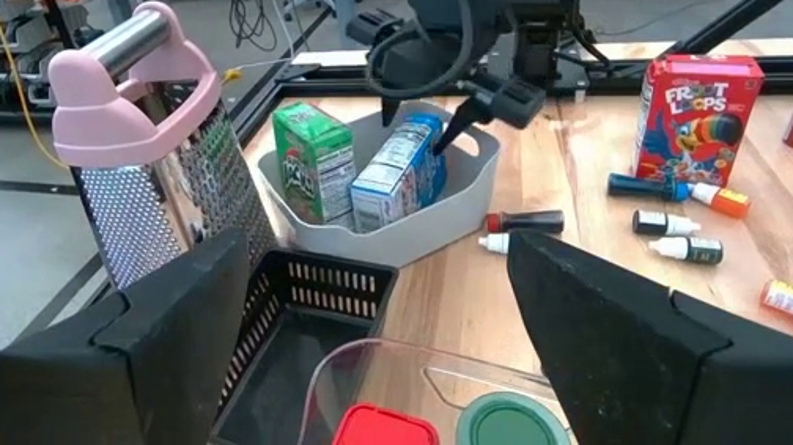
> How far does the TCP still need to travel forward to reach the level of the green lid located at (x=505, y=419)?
~0.070 m
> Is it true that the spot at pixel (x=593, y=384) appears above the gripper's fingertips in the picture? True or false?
false
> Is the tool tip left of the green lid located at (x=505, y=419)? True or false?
true
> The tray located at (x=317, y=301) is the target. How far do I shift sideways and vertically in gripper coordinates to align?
left by 0.027 m / down by 0.188 m
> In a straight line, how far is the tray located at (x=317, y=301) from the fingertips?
~0.318 m
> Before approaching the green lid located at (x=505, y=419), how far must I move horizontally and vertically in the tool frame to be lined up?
right by 0.062 m / down by 0.119 m
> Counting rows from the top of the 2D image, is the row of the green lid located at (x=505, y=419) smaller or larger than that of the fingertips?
larger
